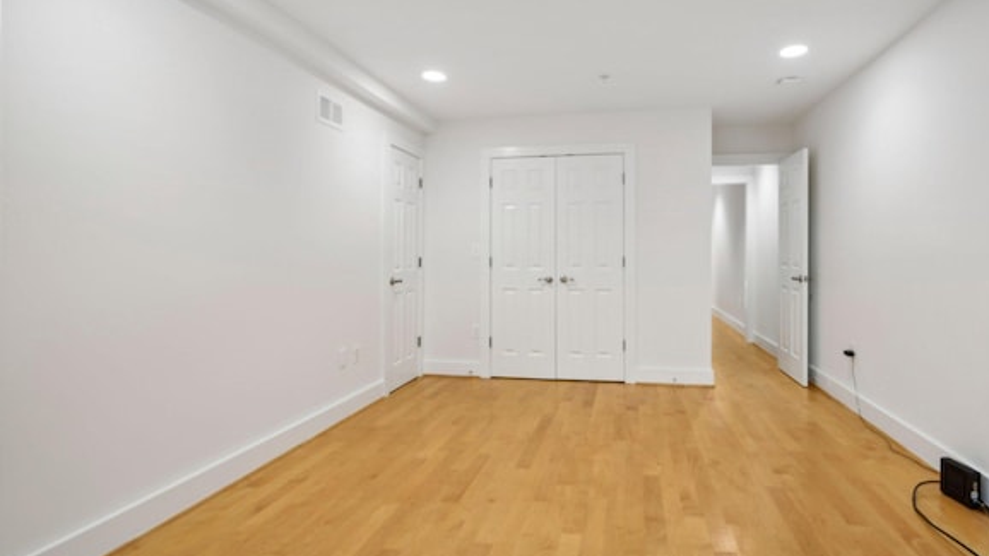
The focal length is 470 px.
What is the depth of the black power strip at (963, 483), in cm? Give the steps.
Endpoints: (940, 458), (980, 509)
Actual span ≈ 31.2 cm
Span in pixels = sqrt((980 - 940)^2 + (509 - 458)^2) = 65 px
Distance = focal length * actual span / span in pixels = 470 * 31.2 / 65 = 225.6 cm
